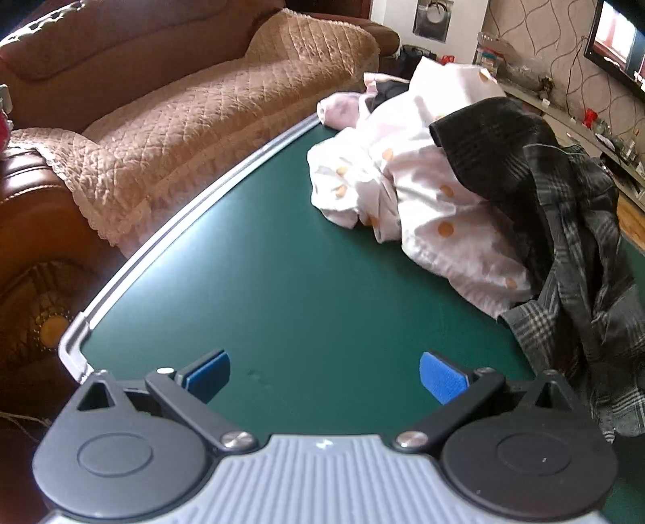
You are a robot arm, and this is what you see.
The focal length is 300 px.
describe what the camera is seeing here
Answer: A gripper with blue pads is over a green table holding a pile of clothes, including a white dotted one and a dark plaid one, with a brown leather sofa behind on the left.
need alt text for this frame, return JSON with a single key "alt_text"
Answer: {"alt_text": "Gripper view of a green table with a pile of crumpled clothes, next to a brown leather sofa with a quilted cover"}
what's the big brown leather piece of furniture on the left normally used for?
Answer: It's for sitting or lounging on.
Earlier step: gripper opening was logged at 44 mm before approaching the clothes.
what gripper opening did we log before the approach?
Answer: 44 mm
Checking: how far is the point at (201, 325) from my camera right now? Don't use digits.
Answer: Two hundred twelve millimetres
